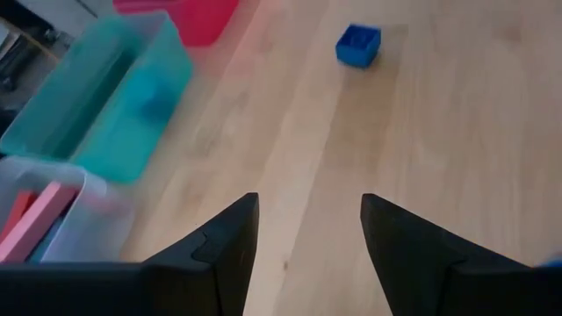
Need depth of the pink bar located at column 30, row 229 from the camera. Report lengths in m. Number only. 0.239
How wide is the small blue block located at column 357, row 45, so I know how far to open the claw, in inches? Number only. 1.5
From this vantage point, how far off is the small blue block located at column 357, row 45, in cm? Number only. 26.6
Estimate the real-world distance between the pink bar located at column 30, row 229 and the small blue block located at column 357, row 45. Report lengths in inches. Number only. 13.1
